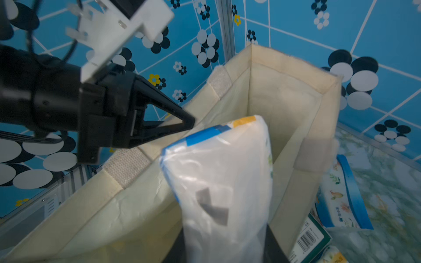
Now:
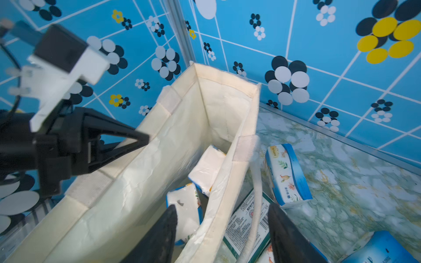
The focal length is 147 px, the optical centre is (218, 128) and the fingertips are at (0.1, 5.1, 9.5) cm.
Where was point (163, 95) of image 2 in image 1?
[214, 76]
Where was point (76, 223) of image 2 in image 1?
[108, 202]
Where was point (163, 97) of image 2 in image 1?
[214, 78]
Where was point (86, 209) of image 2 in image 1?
[121, 189]
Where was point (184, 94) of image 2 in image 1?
[236, 79]
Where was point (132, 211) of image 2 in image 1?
[165, 201]
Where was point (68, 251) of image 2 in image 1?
[97, 231]
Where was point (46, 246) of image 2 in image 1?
[78, 221]
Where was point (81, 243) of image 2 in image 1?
[111, 225]
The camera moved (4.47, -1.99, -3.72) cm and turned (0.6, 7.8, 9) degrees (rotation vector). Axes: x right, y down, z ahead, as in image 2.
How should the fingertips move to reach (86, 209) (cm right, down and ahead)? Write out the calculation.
Same point in image 1: (121, 189)
Lens distortion: small, but non-square pixels can throw off triangulation
Estimated depth ≈ 19.8 cm
Right of the camera ≈ -17.8 cm
Down from the camera ≈ 10.2 cm
From the fingertips = (right, down, depth) - fingertips = (-17.8, 10.2, 19.8) - (0.1, 5.1, 9.5) = (-17.9, 5.1, 10.3) cm
Is that point where the fingertips would close? no
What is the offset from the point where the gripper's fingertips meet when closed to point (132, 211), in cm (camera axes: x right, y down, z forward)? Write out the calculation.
Same point in image 1: (165, 201)
Lens distortion: small, but non-square pixels can throw off triangulation
Estimated depth ≈ 24.6 cm
Right of the camera ≈ -14.4 cm
Down from the camera ≈ 13.0 cm
From the fingertips = (right, down, depth) - fingertips = (-14.4, 13.0, 24.6) - (0.1, 5.1, 9.5) = (-14.5, 7.9, 15.1) cm
Is that point where the fingertips would close? no
